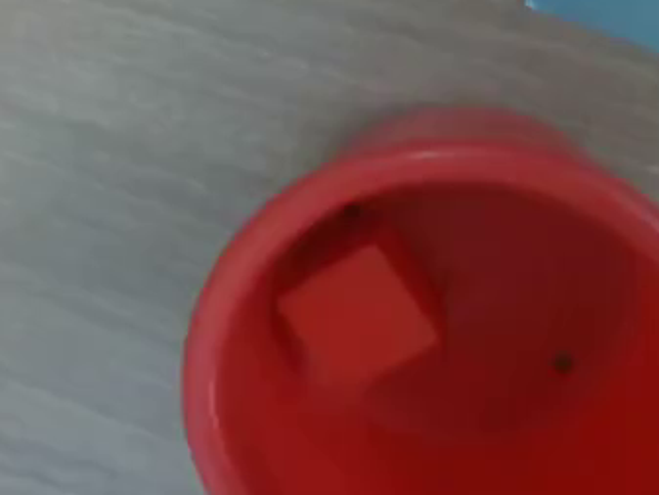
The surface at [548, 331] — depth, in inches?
The camera is 10.7 inches from the surface at [548, 331].
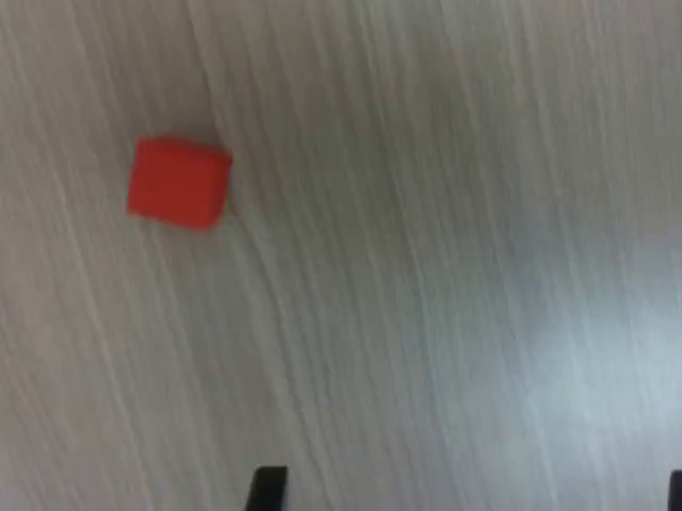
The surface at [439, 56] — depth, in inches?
The camera is 8.7 inches from the surface at [439, 56].
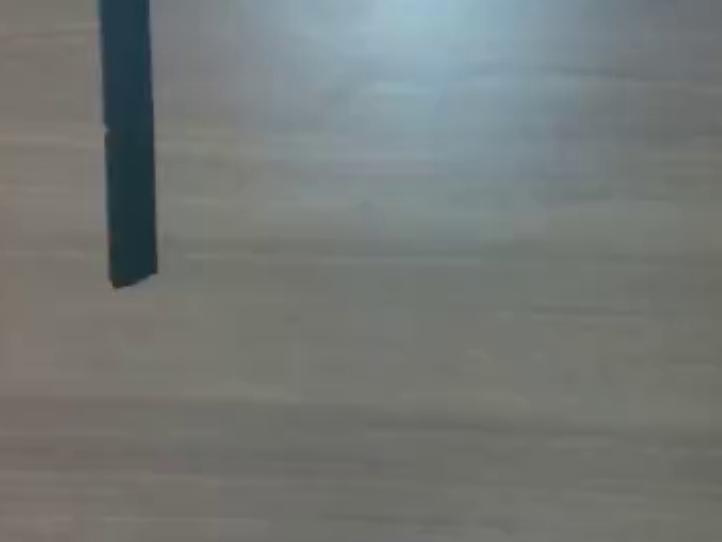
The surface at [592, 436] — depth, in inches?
The camera is 22.0 inches from the surface at [592, 436].
